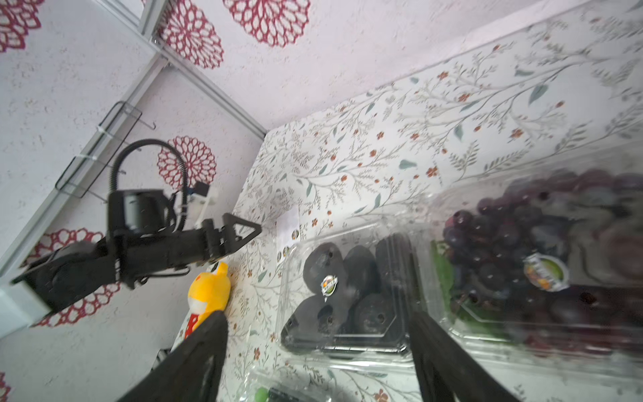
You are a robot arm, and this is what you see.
[request] Is the small sticker located at x=546, y=270 sitting left or right of the fingertips?
[reply] Right.
[request] What's the forward offset of the small sticker located at x=546, y=270 from the fingertips along the tool axis? A rough figure will do.
[reply] Around 6 centimeters.
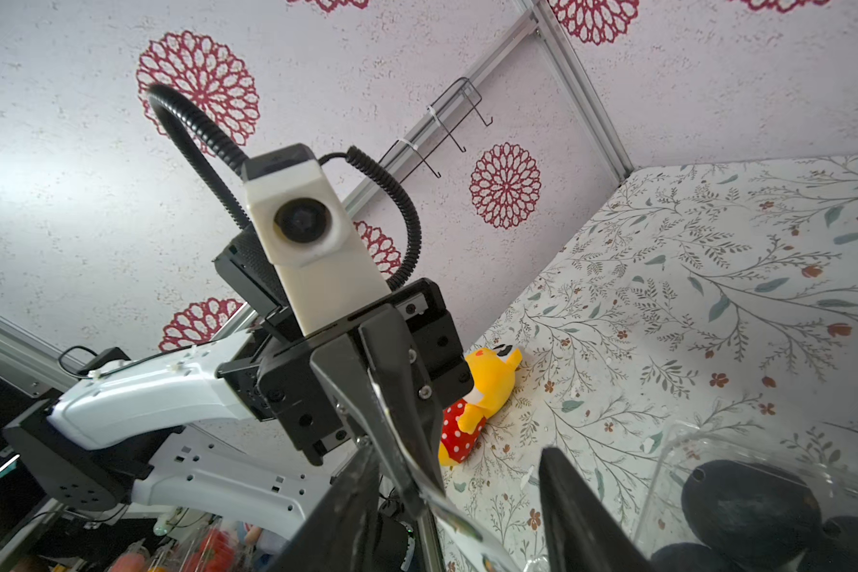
[request] Is the yellow plush toy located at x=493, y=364 sitting left or right of the fingertips?
[reply] Right.
[request] What's the forward offset of the yellow plush toy from the fingertips along the tool axis? A rough figure will do.
[reply] Around 33 centimeters.
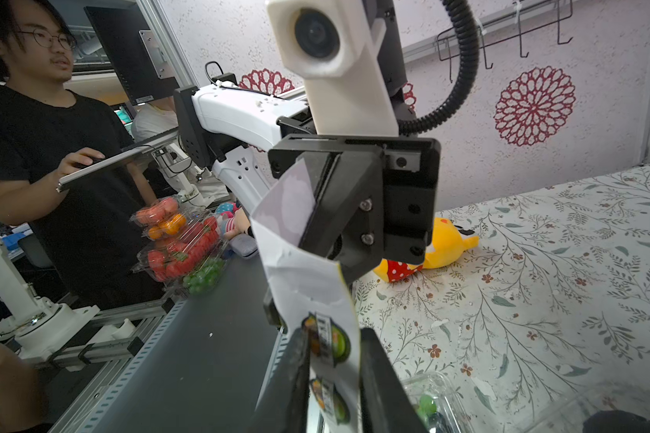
[request] Is the yellow plush toy sitting left or right of the fingertips?
[reply] Right.
[request] What's the forward offset of the yellow plush toy from the fingertips along the tool axis? A rough figure will do.
[reply] Around 33 centimeters.
